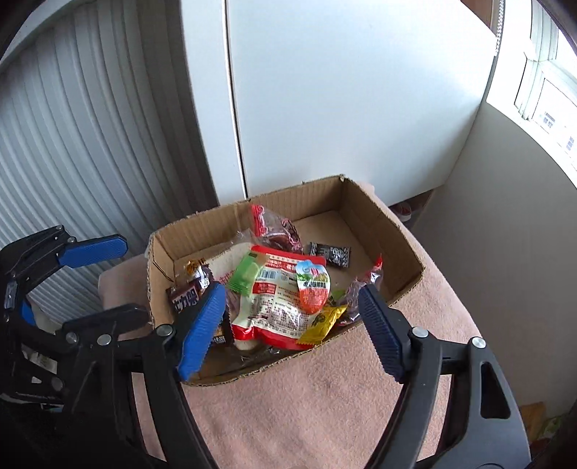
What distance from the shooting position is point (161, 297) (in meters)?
0.218

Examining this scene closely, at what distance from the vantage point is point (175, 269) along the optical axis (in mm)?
281

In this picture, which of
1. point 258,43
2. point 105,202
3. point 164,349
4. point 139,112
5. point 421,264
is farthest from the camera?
point 105,202

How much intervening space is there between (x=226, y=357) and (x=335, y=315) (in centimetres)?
12.9

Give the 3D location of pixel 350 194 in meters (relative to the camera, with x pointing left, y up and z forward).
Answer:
(-0.093, 0.059, 0.320)

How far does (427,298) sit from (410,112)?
0.338 meters

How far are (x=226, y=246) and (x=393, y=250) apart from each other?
224mm

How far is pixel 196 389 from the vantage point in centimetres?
18.6

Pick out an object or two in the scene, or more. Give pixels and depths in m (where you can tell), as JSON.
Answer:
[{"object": "large red-and-white pouch", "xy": [278, 307], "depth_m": 0.203}, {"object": "yellow sachet", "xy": [322, 324], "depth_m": 0.194}, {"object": "pink-covered worktop", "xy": [325, 398], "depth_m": 0.188}, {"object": "white cabinet", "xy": [343, 107], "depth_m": 0.285}, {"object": "ribbed white shutter", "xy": [71, 162]}, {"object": "small jelly cup", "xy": [313, 287], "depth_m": 0.215}]

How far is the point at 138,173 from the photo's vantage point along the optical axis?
1.122 ft

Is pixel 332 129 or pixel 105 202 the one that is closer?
pixel 332 129

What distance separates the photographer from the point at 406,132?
381mm

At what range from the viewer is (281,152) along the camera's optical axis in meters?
0.302

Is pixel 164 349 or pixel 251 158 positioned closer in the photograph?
pixel 164 349

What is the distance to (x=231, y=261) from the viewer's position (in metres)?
0.242

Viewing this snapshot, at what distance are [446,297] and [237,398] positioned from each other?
0.301 meters

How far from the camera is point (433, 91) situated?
1.034ft

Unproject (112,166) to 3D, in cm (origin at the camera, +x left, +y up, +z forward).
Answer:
(32.4, 12.2, 30.3)
